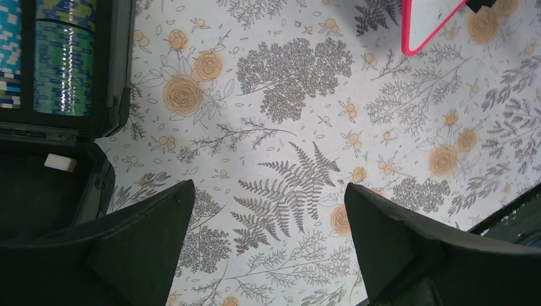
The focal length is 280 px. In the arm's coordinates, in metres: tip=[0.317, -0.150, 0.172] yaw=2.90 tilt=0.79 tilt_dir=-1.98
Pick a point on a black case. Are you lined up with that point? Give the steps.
Black case: at (38, 134)
Where the gripper would land, going straight down: (246, 159)
Gap right in the picture ≈ -0.173 m
Gap up in the picture ≈ 0.029 m
Picture right, in the arm's axes = (cos(yaw), sin(yaw)) = (cos(2.90), sin(2.90)) = (-0.971, 0.239)
Picture up, in the arm's axes = (-sin(yaw), cos(yaw)) = (-0.239, -0.971)
Move = gap right · picture right + gap up · picture up = -0.173 · (-0.971, 0.239) + 0.029 · (-0.239, -0.971) = (0.161, -0.070) m
New position = tip + move = (0.317, -0.150) + (0.161, -0.070) = (0.478, -0.220) m
Length of the move = √(0.161² + (-0.070)²) = 0.176 m
Lined up (within 0.02 m)? 0.176 ≥ 0.02, so no
